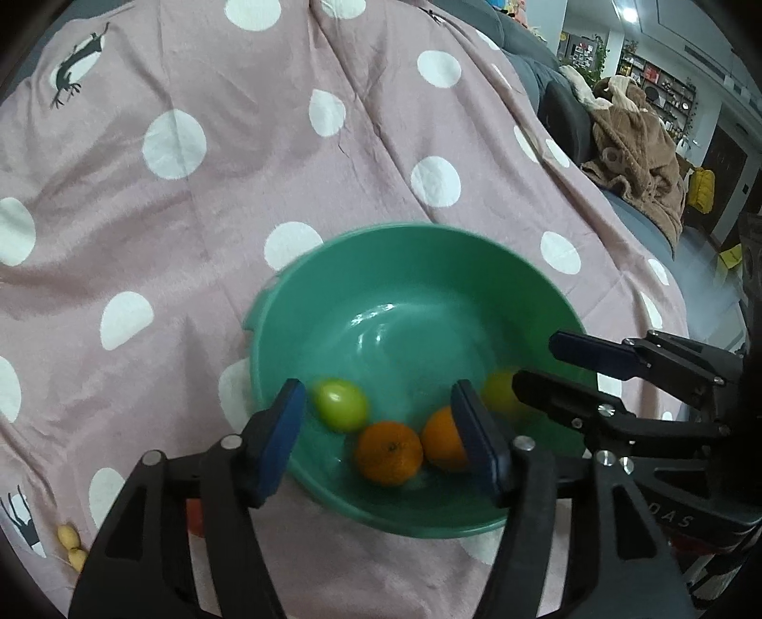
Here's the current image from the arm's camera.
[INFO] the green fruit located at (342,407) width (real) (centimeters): 3.2
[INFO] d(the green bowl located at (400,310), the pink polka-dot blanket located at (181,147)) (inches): 10.5
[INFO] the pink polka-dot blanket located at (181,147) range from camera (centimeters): 19.7
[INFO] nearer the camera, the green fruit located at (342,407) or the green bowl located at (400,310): green fruit
